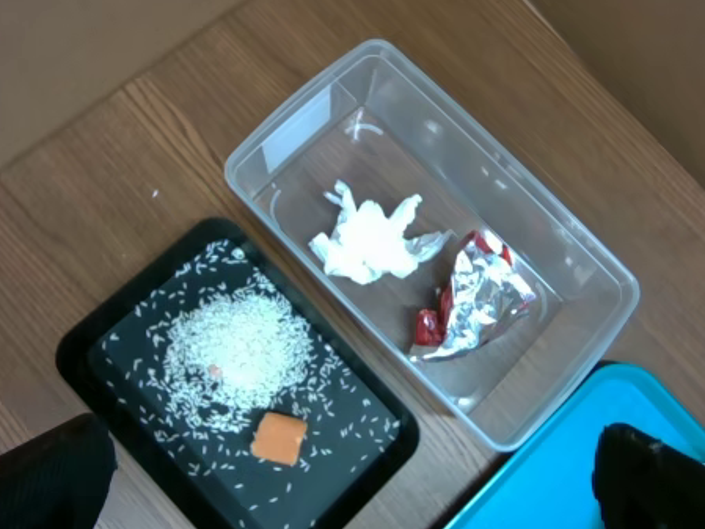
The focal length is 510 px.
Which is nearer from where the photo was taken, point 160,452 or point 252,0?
point 160,452

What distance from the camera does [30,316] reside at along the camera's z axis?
0.45m

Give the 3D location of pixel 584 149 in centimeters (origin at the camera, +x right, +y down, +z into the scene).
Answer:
(25.0, -12.3, 54.5)

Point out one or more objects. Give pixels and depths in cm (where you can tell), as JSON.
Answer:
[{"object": "black tray", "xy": [110, 372], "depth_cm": 44.9}, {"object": "orange cube", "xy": [278, 438], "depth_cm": 43.3}, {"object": "napkin", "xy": [377, 244], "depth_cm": 45.8}, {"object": "red sachet", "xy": [431, 327], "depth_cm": 44.4}, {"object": "clear tub", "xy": [308, 110]}]

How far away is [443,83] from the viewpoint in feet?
1.78

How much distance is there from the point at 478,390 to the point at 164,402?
0.940ft

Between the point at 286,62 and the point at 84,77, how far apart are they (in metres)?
0.19

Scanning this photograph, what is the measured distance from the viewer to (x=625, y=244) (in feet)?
1.74

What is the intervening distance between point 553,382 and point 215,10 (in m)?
0.47

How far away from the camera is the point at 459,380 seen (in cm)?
48.2

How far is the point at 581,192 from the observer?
1.755ft

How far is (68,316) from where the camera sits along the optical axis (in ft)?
1.50

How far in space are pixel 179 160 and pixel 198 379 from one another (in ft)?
0.69

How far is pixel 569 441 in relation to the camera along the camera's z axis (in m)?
0.48

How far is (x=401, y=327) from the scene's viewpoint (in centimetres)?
48.4

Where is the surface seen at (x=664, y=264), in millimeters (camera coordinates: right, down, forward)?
(327, 0, 529)

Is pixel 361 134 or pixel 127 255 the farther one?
pixel 361 134

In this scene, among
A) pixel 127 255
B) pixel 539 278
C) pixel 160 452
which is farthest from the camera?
pixel 539 278
